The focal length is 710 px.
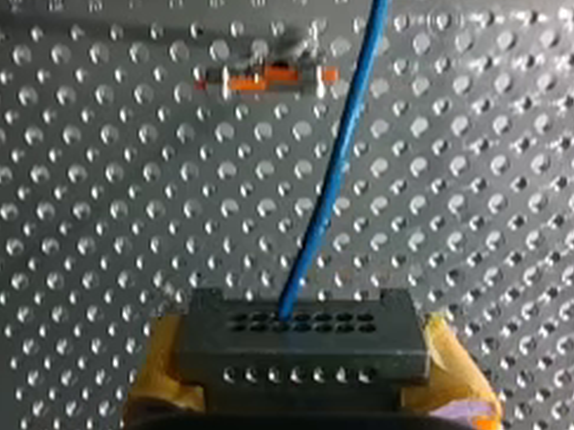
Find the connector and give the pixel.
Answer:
[301,336]

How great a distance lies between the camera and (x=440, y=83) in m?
0.353

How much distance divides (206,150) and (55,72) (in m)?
0.085

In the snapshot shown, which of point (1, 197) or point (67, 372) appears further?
point (67, 372)

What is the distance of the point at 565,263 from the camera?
0.375 metres

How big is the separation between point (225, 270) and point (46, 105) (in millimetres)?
127

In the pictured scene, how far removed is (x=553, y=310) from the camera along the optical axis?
1.255ft

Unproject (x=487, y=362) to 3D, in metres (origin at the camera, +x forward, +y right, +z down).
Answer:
(0.394, 0.112, 0.082)

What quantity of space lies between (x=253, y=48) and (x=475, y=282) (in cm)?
16.9

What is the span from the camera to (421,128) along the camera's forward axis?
36.2 centimetres

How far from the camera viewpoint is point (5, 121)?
14.70 inches

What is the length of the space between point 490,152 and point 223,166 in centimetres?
13.7

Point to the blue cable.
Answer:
[331, 171]

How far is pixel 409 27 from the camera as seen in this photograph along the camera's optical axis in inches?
13.65

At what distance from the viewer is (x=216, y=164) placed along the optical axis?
0.372 metres

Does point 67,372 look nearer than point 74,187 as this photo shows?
No

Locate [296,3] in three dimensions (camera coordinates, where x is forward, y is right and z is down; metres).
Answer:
(0.347, 0.005, -0.102)

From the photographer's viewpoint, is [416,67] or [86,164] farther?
[86,164]

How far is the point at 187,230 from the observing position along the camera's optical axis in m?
0.384
